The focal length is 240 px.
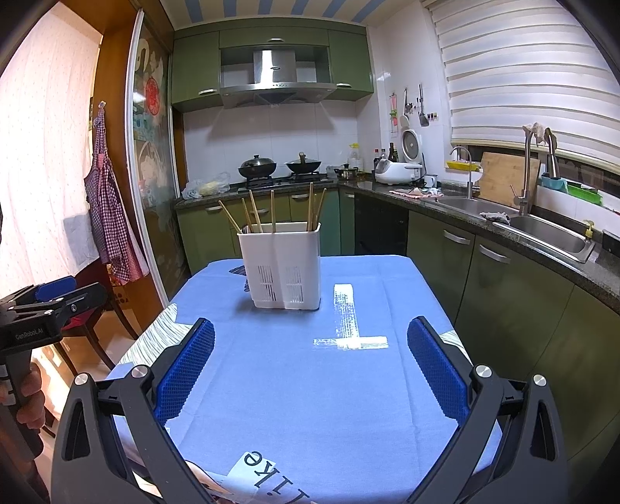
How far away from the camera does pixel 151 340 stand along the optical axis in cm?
36.9

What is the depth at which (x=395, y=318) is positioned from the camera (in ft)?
1.321

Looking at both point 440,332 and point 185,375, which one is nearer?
point 185,375

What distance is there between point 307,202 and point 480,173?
4.111 feet

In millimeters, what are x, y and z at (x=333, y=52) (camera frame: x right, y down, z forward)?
(223, -1760, 1509)

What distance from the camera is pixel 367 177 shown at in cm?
209.5

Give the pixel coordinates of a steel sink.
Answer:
[543, 233]

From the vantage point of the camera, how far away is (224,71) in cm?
165.7

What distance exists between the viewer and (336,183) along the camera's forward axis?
5.923ft

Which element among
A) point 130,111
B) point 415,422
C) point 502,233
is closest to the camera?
point 415,422

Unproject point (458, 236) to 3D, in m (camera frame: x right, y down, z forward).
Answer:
(0.545, -0.069, 0.742)

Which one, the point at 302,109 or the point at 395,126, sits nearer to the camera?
the point at 395,126

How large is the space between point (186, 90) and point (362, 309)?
200.7 cm

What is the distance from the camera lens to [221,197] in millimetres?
1635

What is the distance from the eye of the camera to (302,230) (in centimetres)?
44.3

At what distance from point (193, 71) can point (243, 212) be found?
1.299 meters

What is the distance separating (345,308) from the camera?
44.8cm

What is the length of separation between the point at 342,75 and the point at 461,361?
7.305 feet
